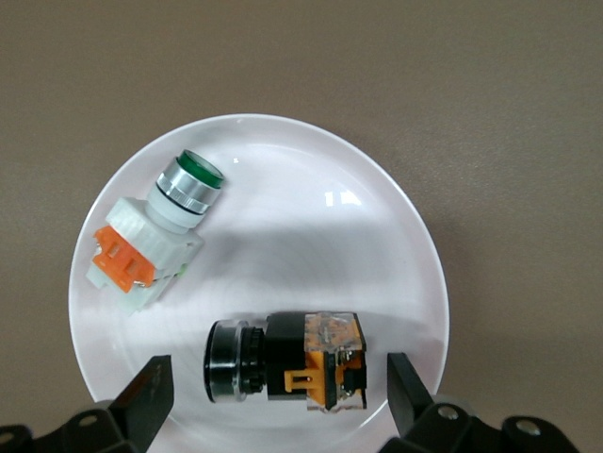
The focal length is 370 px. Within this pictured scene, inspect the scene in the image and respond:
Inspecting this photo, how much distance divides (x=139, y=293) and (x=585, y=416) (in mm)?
211

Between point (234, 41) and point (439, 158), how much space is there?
11.8cm

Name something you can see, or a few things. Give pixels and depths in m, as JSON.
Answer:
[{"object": "switch", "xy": [283, 370], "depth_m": 0.148}]

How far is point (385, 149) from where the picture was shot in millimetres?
173

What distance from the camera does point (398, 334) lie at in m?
0.17

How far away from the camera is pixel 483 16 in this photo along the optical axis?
0.535 ft

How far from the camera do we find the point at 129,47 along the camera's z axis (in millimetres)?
195

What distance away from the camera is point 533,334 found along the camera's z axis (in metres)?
0.16

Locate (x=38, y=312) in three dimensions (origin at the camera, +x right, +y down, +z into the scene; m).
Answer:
(-0.156, 0.050, 0.212)

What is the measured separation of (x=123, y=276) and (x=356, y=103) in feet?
0.45

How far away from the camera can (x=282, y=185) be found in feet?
0.59

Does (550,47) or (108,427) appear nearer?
(108,427)

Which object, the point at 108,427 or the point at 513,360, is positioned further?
the point at 513,360

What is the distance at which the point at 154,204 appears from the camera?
0.549 feet

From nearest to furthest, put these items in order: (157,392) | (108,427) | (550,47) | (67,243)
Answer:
(108,427) → (157,392) → (550,47) → (67,243)

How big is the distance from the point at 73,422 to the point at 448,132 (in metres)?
0.18

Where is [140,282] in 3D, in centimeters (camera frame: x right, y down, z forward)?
(-7.5, 2.5, 16.7)

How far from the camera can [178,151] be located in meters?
0.18
